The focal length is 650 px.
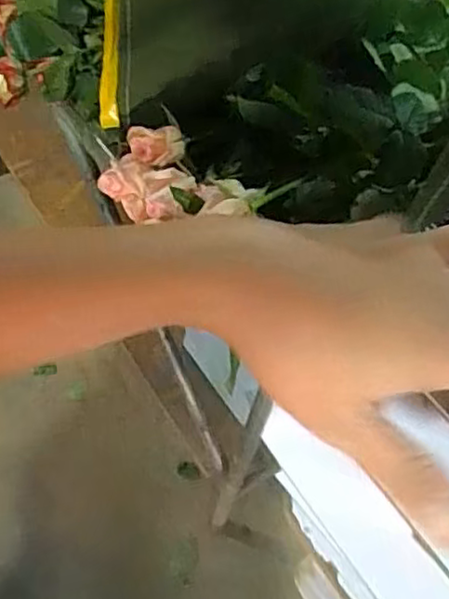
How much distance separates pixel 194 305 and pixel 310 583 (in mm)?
635

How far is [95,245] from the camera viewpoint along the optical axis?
234mm

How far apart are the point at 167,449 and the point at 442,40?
0.92 meters

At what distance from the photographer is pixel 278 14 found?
0.58 m

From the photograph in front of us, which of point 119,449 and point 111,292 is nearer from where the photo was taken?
point 111,292

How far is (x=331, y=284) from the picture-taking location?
0.22 meters

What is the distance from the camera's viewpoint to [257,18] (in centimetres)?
56.6

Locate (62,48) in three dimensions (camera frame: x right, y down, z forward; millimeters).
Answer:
(-172, -266, 652)

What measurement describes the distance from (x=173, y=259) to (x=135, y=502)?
1.14 metres

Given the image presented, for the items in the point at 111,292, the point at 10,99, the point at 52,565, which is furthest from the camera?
the point at 52,565

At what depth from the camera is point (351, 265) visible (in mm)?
227

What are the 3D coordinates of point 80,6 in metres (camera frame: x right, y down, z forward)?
(-0.157, -0.319, 0.663)

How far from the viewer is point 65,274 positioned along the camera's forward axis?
23.5 centimetres

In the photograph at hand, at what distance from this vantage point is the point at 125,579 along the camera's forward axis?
4.041 feet

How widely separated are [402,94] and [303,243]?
40.9 centimetres

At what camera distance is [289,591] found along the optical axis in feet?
4.02

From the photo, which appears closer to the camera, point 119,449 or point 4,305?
point 4,305

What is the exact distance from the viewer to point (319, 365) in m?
0.22

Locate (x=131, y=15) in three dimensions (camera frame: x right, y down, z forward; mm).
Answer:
(-76, -232, 497)

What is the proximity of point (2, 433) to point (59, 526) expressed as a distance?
0.655 feet

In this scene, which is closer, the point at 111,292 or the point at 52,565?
the point at 111,292

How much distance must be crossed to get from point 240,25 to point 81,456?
95.1 cm

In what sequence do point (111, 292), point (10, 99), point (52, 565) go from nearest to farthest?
point (111, 292) < point (10, 99) < point (52, 565)
